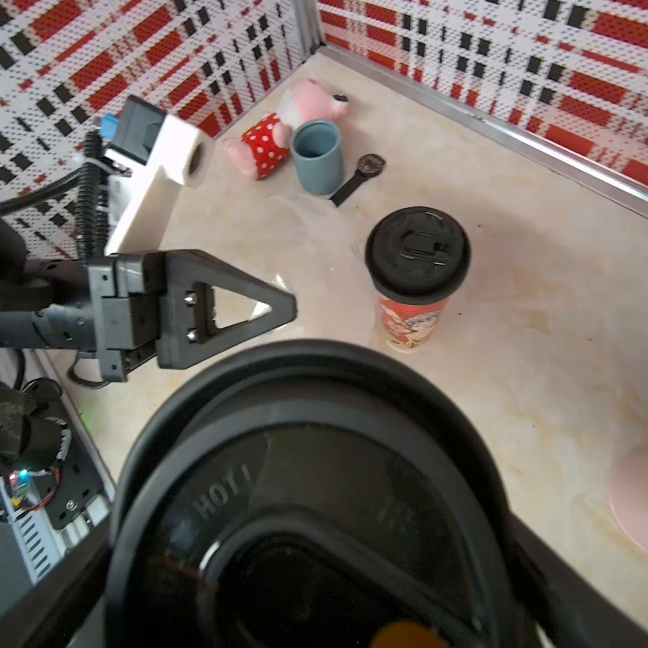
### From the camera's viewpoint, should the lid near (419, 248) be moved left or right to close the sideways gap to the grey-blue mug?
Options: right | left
left

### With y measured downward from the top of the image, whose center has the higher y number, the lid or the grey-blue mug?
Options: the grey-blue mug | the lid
the lid

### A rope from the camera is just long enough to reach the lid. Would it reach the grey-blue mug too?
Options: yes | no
no

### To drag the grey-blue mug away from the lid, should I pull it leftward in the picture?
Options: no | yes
yes

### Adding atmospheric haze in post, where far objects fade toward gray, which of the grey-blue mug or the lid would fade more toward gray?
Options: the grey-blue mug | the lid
the grey-blue mug

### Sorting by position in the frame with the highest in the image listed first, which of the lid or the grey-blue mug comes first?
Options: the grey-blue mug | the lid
the grey-blue mug

